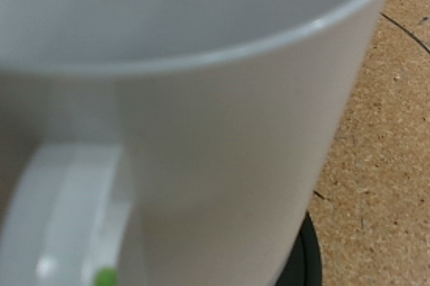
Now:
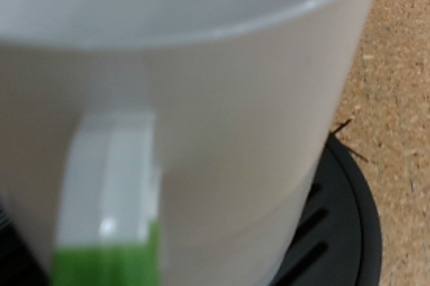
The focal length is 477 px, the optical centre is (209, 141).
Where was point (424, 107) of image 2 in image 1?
[378, 146]
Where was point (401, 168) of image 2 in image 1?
[353, 205]
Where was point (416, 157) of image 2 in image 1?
[368, 194]
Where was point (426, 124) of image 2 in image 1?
[379, 163]
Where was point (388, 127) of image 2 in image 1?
[344, 166]
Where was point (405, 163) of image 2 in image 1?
[357, 200]
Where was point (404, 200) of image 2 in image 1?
[354, 237]
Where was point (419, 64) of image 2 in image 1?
[377, 105]
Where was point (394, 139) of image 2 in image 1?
[349, 178]
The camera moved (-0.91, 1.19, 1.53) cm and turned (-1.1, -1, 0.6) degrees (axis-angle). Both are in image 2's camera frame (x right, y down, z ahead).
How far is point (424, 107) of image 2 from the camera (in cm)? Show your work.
Same point in image 1: (378, 146)
Lens distortion: small
With the camera's turn undone = (378, 146) rotated by (1.1, 1, -0.6) degrees = (387, 135)
Disparity in x = 387 - 424 = -37 px
Pixels from centre = 387 - 209 = 178 px
Depth = (focal length · move right - pixels from centre · move ahead) / disparity = (477 · (-0.91) - 178 · 1.53) / (-37) = (-434.07 - 272.34) / (-37) = -706.41 / (-37) = 19.1 cm
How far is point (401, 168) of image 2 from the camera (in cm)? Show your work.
Same point in image 1: (353, 205)
Lens distortion: small
With the camera's turn undone = (353, 205) rotated by (1.1, 1, -0.6) degrees = (362, 194)
Disparity in x = 362 - 401 = -39 px
Pixels from centre = 362 - 209 = 153 px
Depth = (focal length · move right - pixels from centre · move ahead) / disparity = (477 · (-0.91) - 153 · 1.53) / (-39) = (-434.07 - 234.09) / (-39) = -668.16 / (-39) = 17.1 cm
